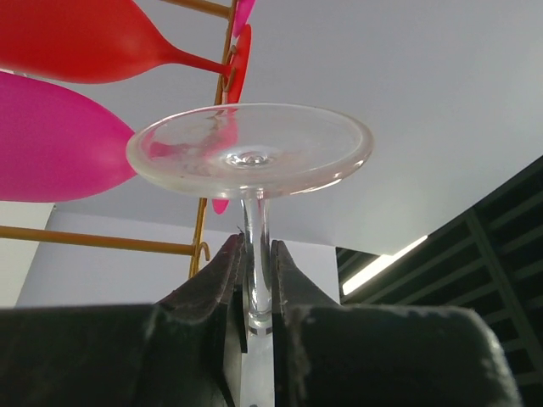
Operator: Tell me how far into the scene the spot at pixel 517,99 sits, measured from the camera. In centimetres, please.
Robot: 74 centimetres.
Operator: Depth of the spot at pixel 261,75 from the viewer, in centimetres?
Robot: 66 centimetres.
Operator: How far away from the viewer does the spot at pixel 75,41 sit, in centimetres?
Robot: 21 centimetres.
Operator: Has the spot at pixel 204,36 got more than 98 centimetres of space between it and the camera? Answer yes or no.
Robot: No.
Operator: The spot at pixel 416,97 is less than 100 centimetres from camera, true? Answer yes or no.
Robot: Yes.
